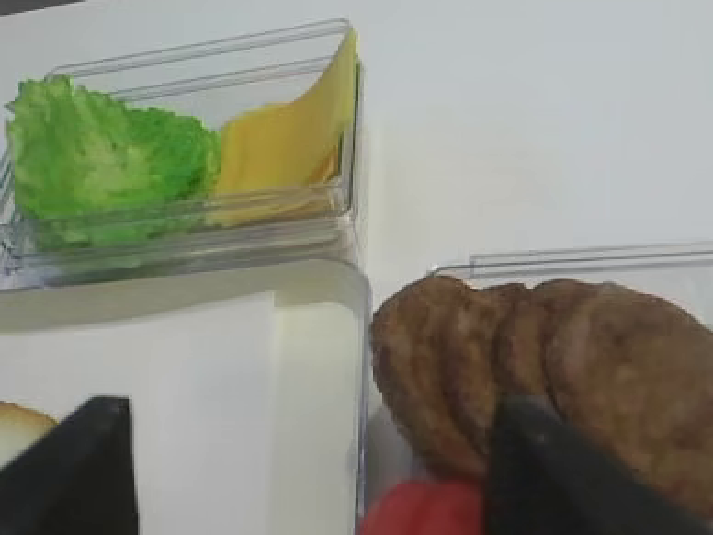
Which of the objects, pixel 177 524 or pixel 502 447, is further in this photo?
pixel 177 524

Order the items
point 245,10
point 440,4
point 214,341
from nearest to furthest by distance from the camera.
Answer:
point 214,341 < point 440,4 < point 245,10

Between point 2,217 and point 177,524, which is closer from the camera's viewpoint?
point 177,524

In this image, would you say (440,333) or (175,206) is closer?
(440,333)

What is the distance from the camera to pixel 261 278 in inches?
18.17

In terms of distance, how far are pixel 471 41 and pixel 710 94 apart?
0.150 m

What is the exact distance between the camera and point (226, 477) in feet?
1.331

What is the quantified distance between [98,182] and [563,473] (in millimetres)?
436

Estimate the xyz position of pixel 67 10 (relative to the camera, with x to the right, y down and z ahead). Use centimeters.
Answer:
(-23.3, -20.7, 71.8)

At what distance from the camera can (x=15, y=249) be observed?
1.516 ft

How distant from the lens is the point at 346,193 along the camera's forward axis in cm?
44.4

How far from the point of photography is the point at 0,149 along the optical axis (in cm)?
61.1

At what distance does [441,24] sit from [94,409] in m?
0.523

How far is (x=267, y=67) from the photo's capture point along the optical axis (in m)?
0.564

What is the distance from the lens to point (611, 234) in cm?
45.2

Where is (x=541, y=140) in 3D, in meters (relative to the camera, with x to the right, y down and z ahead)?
(0.102, -0.070, 0.504)

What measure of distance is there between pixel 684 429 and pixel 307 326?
0.615ft

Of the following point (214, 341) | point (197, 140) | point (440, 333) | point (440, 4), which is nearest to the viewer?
point (440, 333)

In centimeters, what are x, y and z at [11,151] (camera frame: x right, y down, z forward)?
(-17.8, -6.0, 45.9)

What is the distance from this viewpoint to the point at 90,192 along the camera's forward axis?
1.601ft

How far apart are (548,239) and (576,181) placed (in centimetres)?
4.3

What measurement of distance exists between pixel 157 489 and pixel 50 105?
22.2 centimetres

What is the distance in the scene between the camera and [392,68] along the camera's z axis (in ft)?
1.889
